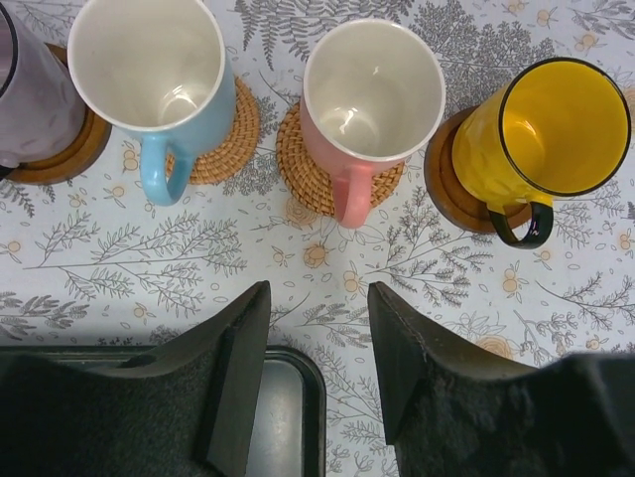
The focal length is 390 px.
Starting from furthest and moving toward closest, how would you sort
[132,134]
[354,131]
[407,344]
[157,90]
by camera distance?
[354,131] → [157,90] → [132,134] → [407,344]

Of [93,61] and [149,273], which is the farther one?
[149,273]

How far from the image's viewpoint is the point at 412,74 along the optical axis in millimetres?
237

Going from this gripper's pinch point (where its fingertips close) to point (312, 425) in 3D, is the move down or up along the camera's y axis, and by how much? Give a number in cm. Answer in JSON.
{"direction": "down", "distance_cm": 12.4}

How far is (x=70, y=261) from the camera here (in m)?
0.30

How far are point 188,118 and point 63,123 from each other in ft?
0.43

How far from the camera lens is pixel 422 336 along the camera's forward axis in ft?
0.30

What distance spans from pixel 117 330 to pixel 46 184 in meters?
0.12

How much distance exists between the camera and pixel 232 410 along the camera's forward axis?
89 mm

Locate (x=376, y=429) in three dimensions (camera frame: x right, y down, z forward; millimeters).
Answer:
(46, 153, 317)

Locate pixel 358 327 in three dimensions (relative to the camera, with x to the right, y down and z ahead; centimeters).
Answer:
(3.1, 6.9, 31.9)

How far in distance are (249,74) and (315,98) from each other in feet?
0.30

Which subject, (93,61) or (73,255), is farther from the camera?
(73,255)

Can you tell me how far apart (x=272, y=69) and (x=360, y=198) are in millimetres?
165

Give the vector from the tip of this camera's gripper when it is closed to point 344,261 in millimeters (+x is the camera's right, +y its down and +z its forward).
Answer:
(20, -3, 171)

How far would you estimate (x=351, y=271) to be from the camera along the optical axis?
320 millimetres

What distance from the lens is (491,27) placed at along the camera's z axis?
0.34 m

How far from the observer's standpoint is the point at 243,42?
1.052ft

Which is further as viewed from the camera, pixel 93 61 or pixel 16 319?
pixel 16 319

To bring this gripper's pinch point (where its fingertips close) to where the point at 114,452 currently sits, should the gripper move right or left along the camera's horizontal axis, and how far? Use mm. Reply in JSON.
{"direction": "left", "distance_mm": 24}

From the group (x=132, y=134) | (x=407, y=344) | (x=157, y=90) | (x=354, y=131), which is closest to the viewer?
(x=407, y=344)

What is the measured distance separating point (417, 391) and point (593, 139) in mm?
274

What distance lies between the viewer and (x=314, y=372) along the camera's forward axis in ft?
0.95

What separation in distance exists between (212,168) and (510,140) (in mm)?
244

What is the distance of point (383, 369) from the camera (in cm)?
11.8

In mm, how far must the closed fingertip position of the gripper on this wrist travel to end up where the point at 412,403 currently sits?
74

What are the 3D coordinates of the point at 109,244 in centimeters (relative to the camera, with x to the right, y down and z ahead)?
(-16.6, 0.2, 30.3)
